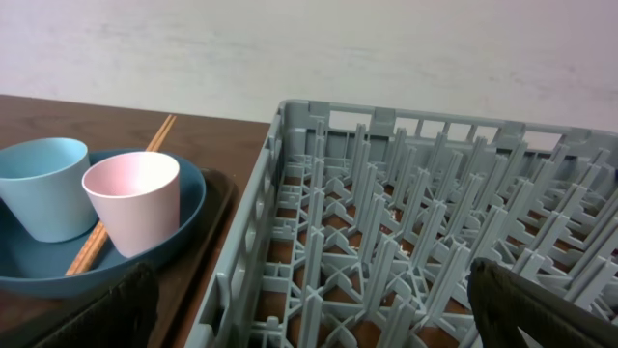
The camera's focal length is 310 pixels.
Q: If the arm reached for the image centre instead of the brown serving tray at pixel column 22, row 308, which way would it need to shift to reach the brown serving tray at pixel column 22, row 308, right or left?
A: Left.
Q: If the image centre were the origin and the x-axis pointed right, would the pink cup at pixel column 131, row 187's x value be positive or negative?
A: Negative.
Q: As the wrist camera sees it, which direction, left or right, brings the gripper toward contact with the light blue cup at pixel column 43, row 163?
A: Left.
